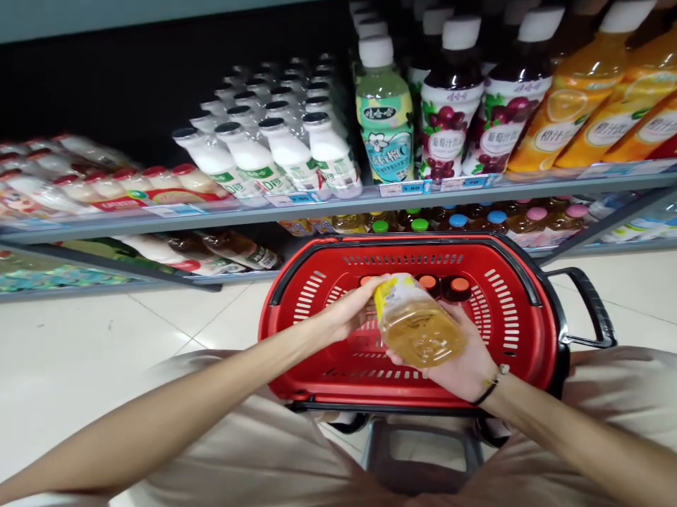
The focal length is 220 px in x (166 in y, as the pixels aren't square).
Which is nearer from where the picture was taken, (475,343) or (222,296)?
(475,343)

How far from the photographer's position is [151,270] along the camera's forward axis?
84.3 cm

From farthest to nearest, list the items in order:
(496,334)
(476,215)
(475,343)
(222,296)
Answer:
1. (222,296)
2. (476,215)
3. (496,334)
4. (475,343)

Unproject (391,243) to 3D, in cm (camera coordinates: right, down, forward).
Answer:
(11.4, -2.9, 46.5)

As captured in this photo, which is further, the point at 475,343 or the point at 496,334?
the point at 496,334

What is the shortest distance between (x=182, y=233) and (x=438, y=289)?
64.6 cm

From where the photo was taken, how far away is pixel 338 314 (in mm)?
294

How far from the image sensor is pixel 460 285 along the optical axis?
0.467 meters

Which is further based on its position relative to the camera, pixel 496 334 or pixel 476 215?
pixel 476 215

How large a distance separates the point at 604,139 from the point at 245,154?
0.452m

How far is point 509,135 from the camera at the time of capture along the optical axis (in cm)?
22.5

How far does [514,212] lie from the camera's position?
1.590 ft

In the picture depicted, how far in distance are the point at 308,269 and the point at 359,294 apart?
22.7 cm

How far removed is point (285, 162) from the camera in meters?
0.311

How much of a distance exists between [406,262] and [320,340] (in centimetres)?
32.4

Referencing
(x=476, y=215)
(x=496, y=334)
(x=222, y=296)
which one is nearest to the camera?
(x=496, y=334)

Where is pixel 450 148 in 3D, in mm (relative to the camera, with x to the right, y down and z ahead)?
(139, -176, 254)

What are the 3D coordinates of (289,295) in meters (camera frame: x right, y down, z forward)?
(-0.090, 0.110, 0.486)

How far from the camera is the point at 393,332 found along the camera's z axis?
0.218 meters

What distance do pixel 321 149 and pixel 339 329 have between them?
0.302m

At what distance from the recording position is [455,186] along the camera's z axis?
308 millimetres

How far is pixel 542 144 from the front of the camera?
0.758 feet

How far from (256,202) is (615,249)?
36.71 inches
